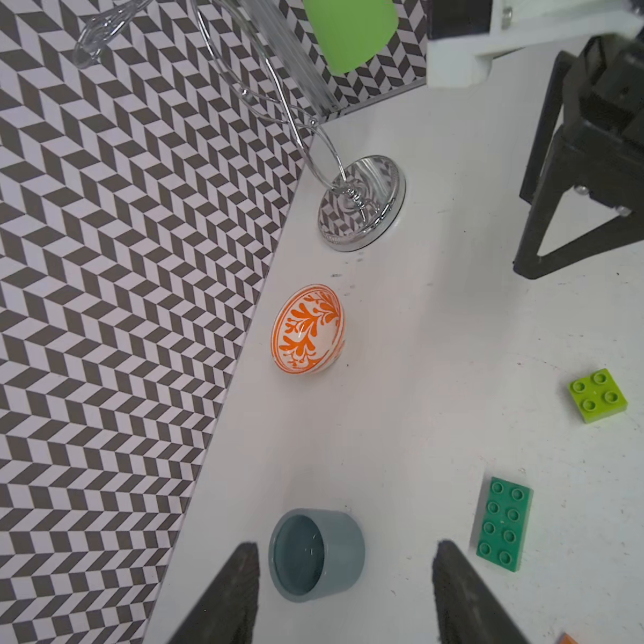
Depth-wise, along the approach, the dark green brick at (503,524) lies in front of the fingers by 0.147 metres.
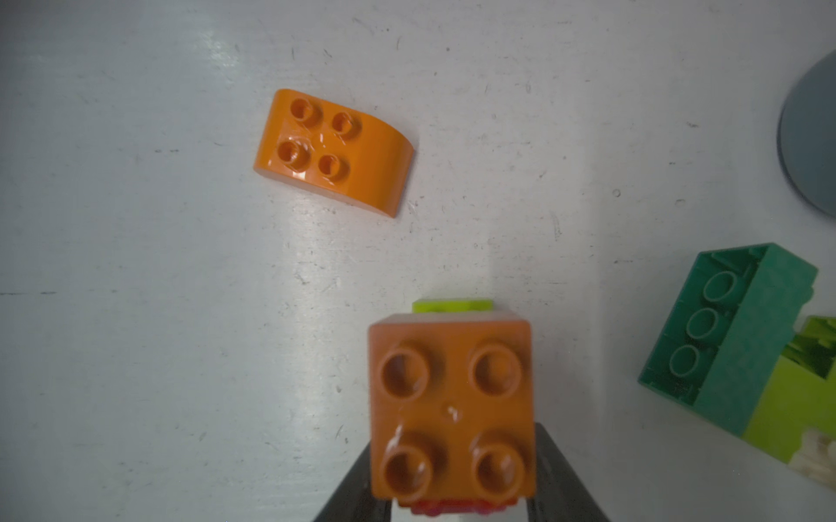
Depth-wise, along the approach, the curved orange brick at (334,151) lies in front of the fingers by 0.064 metres.
